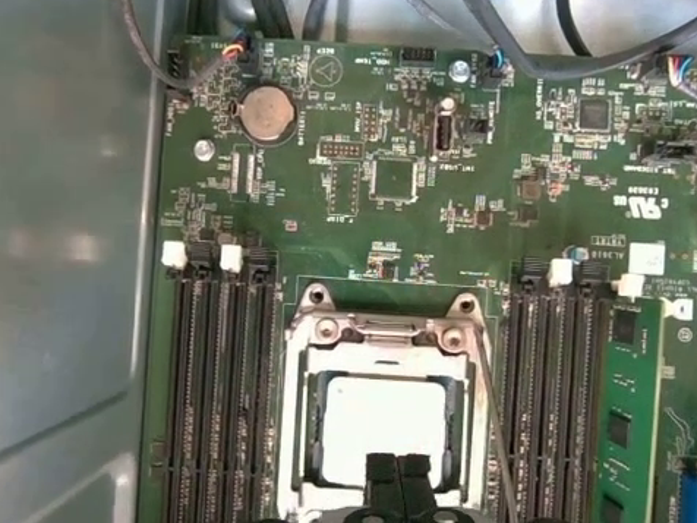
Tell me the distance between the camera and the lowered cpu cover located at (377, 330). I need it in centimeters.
21.1
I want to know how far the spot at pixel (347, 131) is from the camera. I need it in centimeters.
21.9
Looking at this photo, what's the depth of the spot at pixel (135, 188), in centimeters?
20.8
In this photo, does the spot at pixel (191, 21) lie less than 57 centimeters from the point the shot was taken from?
Yes
